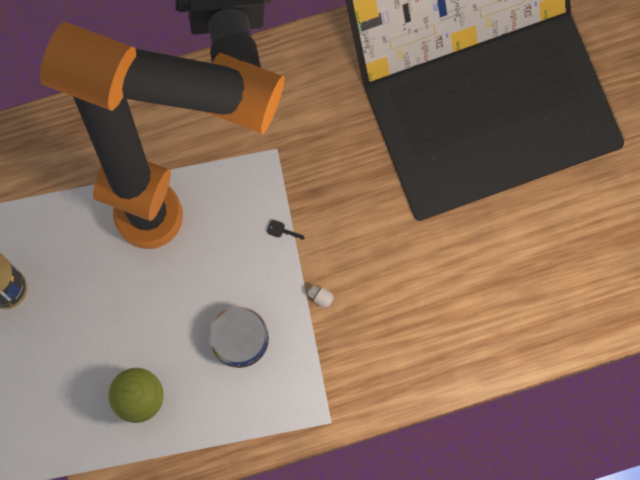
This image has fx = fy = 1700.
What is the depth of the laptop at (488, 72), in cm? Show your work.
Actual span ~ 32.8 cm
Opposite edges: (374, 113), (580, 39)
Span in the image = sqrt((580 - 374)**2 + (113 - 39)**2) = 219 px
Depth = focal length * actual span / span in the image = 1700 * 32.8 / 219 = 254.6 cm
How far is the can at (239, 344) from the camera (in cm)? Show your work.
Actual span ~ 8.6 cm
Opposite edges: (239, 307), (239, 367)
Span in the image = 367 - 307 = 60 px
Depth = focal length * actual span / span in the image = 1700 * 8.6 / 60 = 243.7 cm
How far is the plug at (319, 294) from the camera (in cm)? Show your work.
Actual span ~ 3.8 cm
Opposite edges: (310, 288), (331, 303)
Span in the image = sqrt((331 - 310)**2 + (303 - 288)**2) = 26 px
Depth = focal length * actual span / span in the image = 1700 * 3.8 / 26 = 248.5 cm
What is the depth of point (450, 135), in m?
2.510
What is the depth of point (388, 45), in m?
2.471
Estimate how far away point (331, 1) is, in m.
3.232
